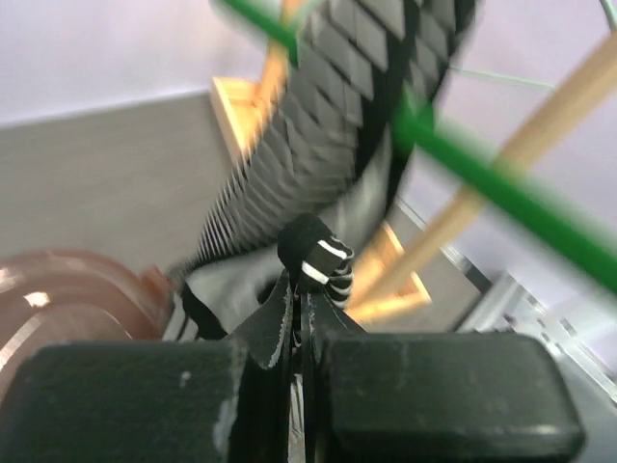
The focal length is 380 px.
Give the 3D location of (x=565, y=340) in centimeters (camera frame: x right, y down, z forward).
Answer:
(33.1, 13.9, 48.4)

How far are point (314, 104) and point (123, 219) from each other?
0.523 meters

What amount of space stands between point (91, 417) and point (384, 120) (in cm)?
13.4

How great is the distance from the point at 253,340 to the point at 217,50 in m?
0.848

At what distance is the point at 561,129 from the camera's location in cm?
31.8

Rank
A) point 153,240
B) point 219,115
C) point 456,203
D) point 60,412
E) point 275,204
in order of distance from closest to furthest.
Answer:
point 60,412 → point 275,204 → point 456,203 → point 153,240 → point 219,115

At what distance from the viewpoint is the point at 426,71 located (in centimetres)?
13.4

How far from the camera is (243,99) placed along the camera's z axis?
847mm

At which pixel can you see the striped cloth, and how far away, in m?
(357, 107), 0.142 m

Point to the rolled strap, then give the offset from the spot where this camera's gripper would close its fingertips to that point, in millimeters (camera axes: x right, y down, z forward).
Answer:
(317, 253), offset (6, -12, -21)

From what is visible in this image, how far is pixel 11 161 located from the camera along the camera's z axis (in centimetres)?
57.1

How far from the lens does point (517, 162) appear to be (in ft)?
1.115

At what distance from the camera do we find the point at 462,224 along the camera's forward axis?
41.5cm

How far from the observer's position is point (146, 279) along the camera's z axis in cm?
44.9

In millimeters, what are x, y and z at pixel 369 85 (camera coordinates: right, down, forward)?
(22, -54, 137)

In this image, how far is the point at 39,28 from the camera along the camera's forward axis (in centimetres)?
55.1

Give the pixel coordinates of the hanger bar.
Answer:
[501,193]

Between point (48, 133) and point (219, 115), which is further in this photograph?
point (219, 115)

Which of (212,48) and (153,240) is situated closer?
(153,240)

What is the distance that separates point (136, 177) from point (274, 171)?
0.550 meters
